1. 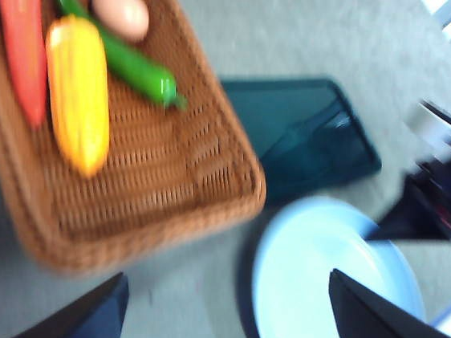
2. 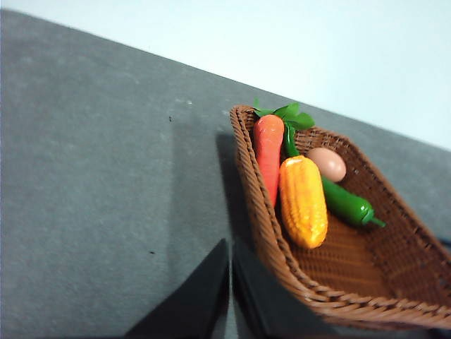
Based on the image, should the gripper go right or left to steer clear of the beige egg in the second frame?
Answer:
left
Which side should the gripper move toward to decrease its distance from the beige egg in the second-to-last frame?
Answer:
left
